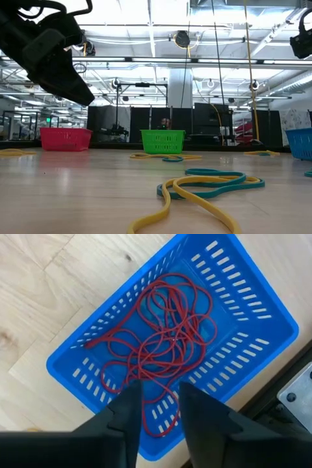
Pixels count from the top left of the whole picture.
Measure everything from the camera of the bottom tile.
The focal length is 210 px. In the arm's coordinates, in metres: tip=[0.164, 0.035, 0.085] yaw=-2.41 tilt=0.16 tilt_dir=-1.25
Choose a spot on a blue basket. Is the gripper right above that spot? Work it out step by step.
Blue basket: pixel (288, 325)
Spot straight below the gripper: (147, 350)
Error right in the image: about 0.099 m
Error up in the image: about 0.028 m
Image right, in the arm's axes = (cos(yaw), sin(yaw)) = (cos(-2.41), sin(-2.41)) = (-0.744, -0.668)
Image up, in the arm's axes = (-sin(yaw), cos(yaw)) = (0.668, -0.744)
Move = error right * image right + error up * image up = 0.099 * (-0.744, -0.668) + 0.028 * (0.668, -0.744) = (-0.055, -0.087) m
New position = tip + move = (0.164, 0.035) + (-0.055, -0.087) = (0.109, -0.052) m
Length of the move = sqrt((-0.055)^2 + (-0.087)^2) = 0.103 m
Lined up (within 0.02 m)? 0.103 >= 0.02, so no
